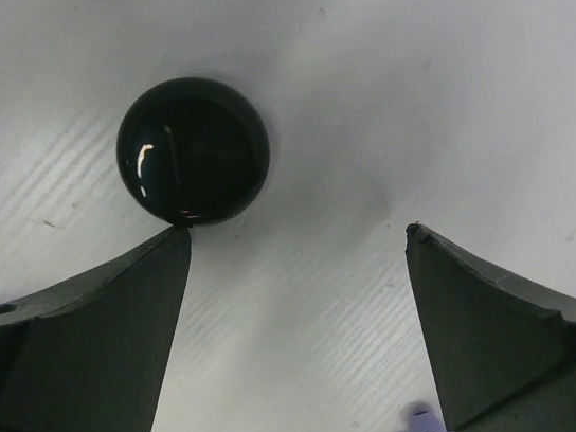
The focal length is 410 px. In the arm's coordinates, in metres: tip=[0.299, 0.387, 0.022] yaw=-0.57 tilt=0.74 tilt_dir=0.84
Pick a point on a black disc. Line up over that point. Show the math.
Black disc: at (193, 147)
Going straight down, the gripper lands at: (294, 226)
Offset right in the image ≈ -0.034 m
Offset up in the image ≈ 0.032 m
Image right, in the arm's axes = (cos(yaw), sin(yaw)) = (cos(-0.57), sin(-0.57)) = (0.842, -0.540)
Image up, in the arm's axes = (-sin(yaw), cos(yaw)) = (0.540, 0.842)
Move = offset right · image right + offset up · image up = -0.034 · (0.842, -0.540) + 0.032 · (0.540, 0.842) = (-0.011, 0.045) m
Target = tip + move = (0.299, 0.387) + (-0.011, 0.045) = (0.288, 0.432) m
Length of the move = √((-0.011)² + 0.045²) = 0.046 m
Lined up already (within 0.02 m)? 0.046 ≥ 0.02, so no
